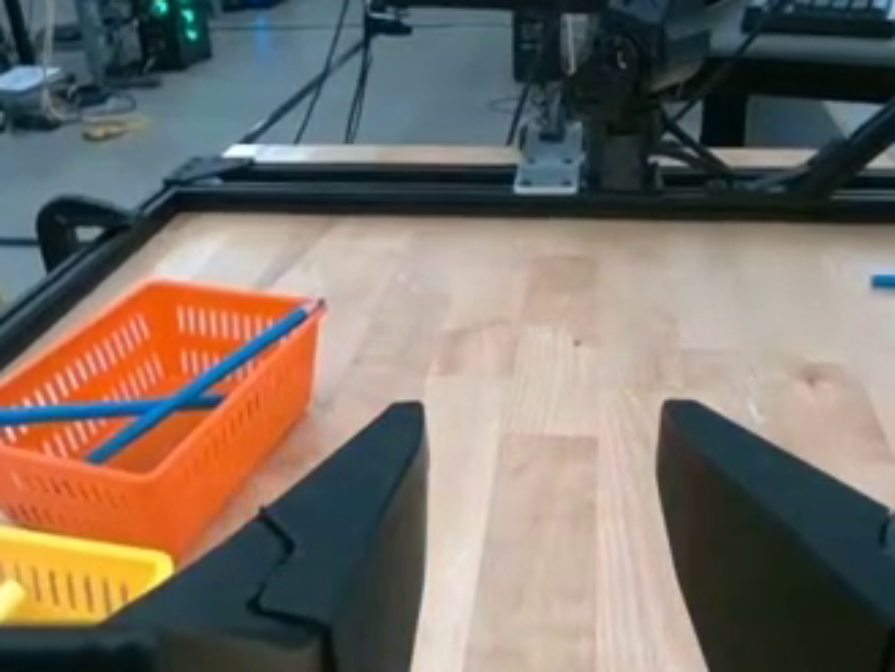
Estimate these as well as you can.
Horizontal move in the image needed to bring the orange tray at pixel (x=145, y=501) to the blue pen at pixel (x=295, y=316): right.
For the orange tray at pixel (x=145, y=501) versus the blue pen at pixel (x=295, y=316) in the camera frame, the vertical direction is down.
